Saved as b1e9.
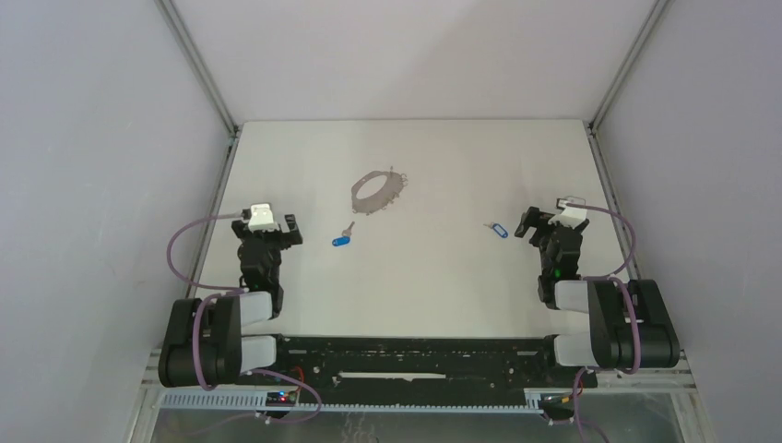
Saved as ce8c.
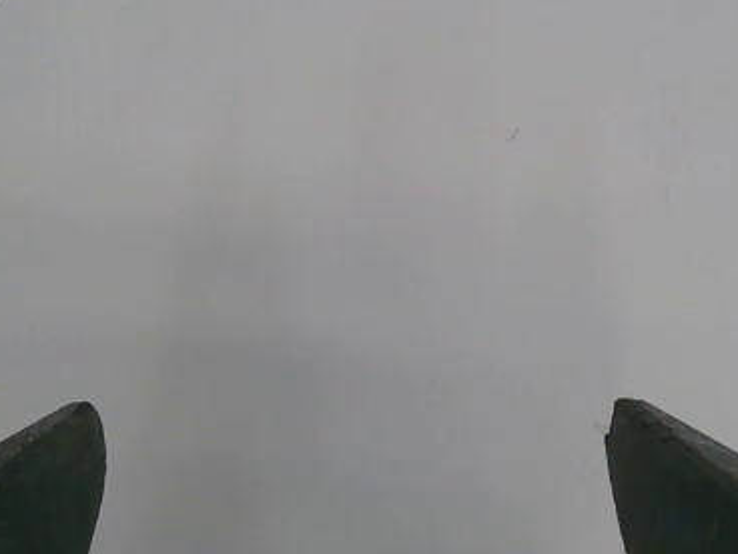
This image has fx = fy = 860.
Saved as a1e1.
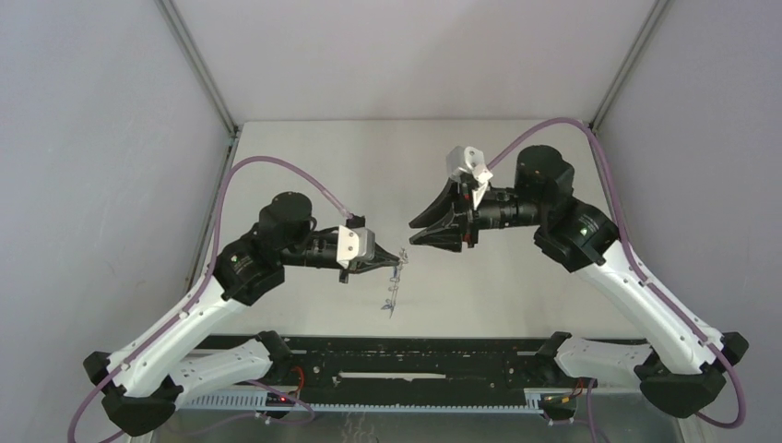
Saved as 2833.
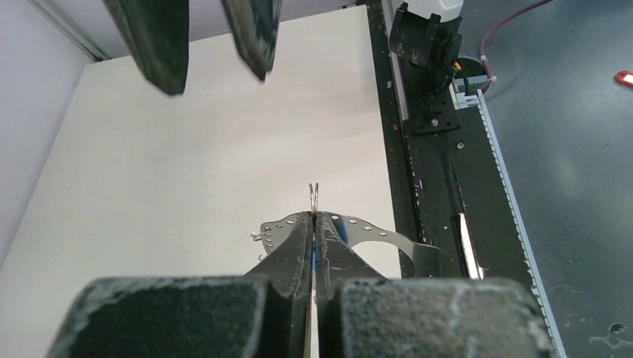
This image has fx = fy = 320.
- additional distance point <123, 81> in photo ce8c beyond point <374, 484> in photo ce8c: 12 centimeters.
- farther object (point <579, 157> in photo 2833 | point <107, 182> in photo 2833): Point <107, 182> in photo 2833.
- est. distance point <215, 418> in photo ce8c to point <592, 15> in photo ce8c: 25 centimeters.
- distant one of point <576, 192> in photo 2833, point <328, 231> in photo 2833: Point <576, 192> in photo 2833.
